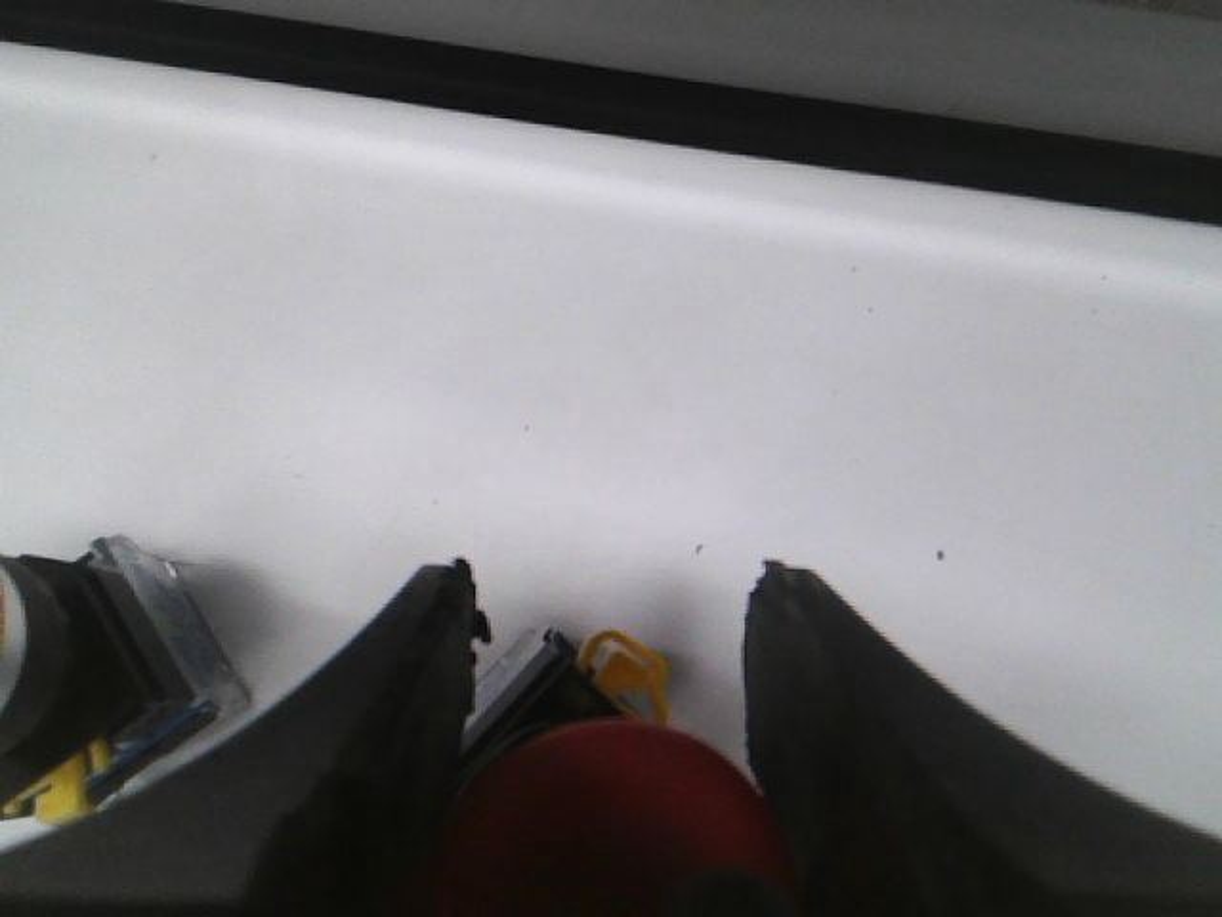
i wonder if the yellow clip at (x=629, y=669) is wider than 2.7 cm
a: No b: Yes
a
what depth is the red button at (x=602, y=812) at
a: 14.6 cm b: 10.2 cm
b
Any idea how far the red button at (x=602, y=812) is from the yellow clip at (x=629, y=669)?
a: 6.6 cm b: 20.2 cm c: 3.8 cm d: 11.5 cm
a
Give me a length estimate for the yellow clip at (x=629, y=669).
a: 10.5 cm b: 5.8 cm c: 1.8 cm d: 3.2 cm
c
